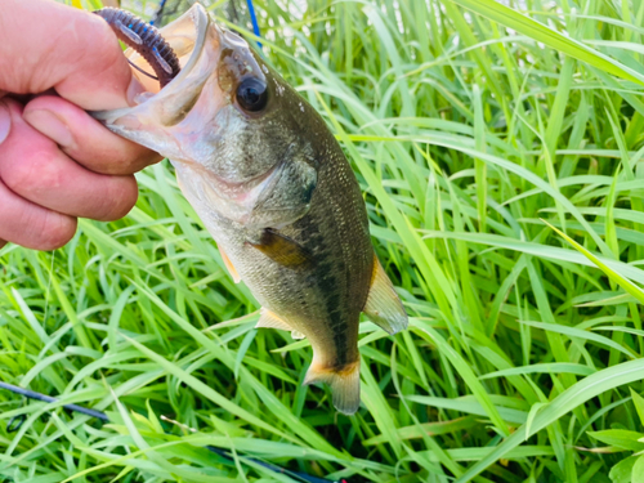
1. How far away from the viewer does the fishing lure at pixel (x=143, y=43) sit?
Its depth is about 252 millimeters.
